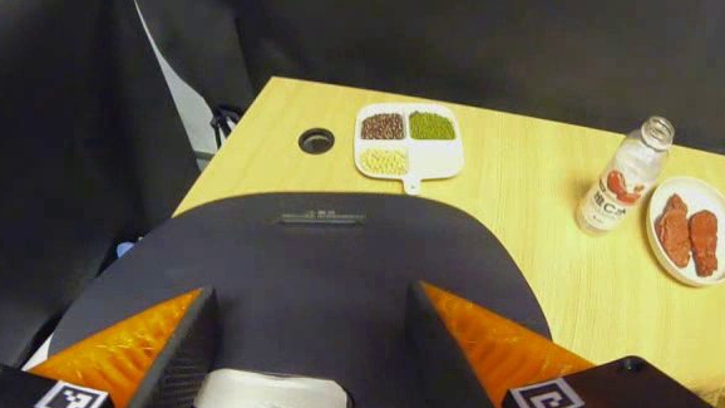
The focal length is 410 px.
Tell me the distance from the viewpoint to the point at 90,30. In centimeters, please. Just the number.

63

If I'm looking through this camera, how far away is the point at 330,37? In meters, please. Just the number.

0.68

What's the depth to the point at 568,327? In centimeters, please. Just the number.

43

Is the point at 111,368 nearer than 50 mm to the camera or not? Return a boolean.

False

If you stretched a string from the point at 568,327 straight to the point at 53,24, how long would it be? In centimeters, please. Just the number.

102

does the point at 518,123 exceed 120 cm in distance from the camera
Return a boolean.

False

